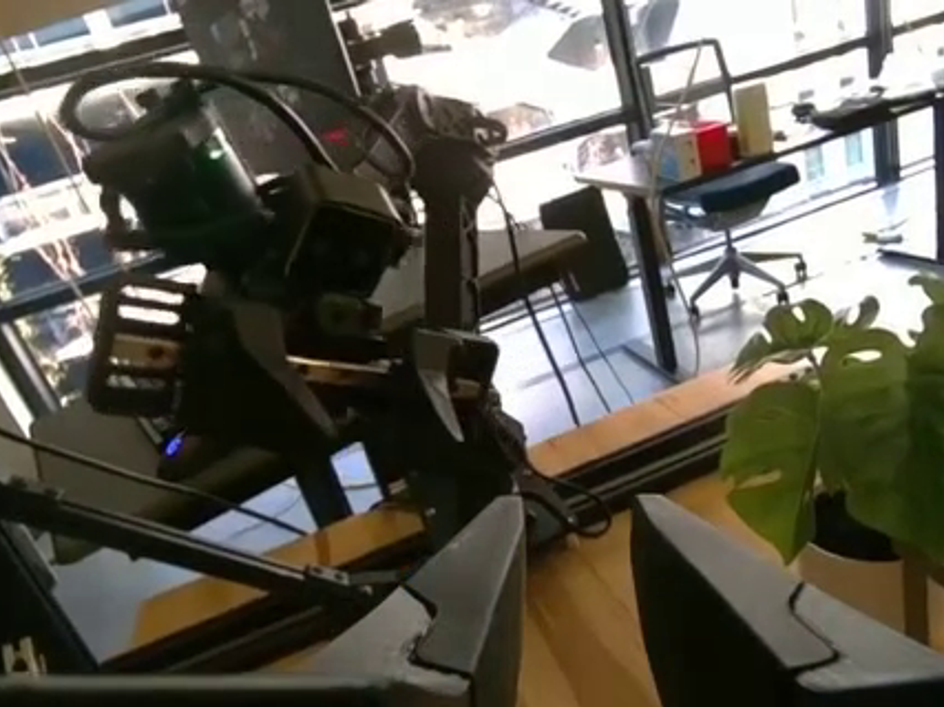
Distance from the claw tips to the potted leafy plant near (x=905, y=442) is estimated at 277 mm.
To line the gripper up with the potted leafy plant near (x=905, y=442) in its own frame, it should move 168 mm right and 80 mm down.
